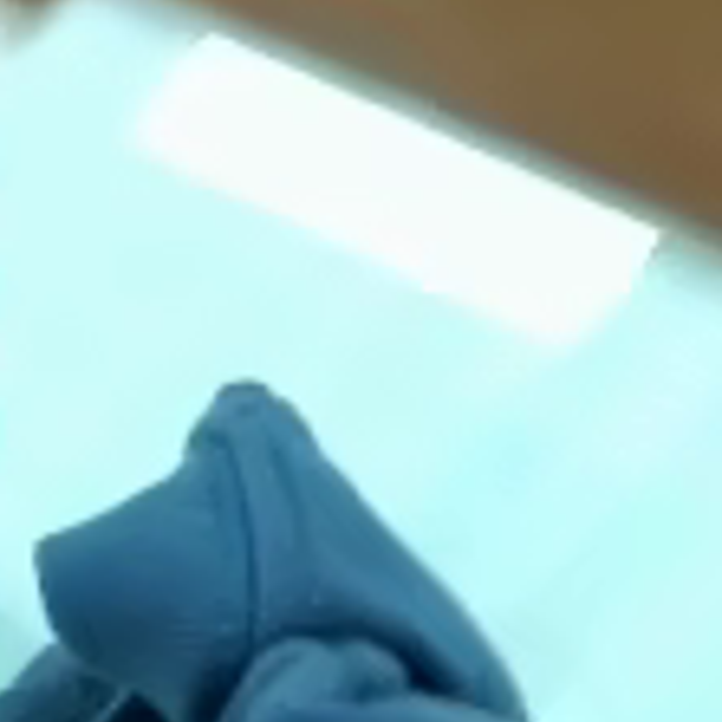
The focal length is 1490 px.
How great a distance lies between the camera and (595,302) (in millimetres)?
755

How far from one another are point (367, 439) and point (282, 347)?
2.84 inches

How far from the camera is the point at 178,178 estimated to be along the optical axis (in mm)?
841

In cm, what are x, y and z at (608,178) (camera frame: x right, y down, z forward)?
(12.7, -9.3, 79.6)

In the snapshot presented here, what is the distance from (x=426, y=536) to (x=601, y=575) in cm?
8.0

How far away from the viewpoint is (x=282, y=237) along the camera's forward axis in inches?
31.71

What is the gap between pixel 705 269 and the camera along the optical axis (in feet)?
2.467

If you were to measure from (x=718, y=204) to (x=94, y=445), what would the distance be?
33.6cm

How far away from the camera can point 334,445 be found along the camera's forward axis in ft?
2.375

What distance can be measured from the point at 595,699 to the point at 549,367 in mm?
174

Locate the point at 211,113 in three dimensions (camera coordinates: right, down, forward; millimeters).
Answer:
(-86, -142, 866)

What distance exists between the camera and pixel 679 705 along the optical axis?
0.621 meters

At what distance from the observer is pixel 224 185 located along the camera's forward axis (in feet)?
2.731

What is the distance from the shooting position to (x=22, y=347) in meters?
0.789

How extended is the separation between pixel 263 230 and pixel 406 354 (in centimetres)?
11.6

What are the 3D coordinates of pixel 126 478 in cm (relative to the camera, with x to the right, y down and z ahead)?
(-11.6, 5.8, 72.9)

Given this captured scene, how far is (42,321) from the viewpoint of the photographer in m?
0.797

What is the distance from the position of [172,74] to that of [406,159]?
0.535 ft
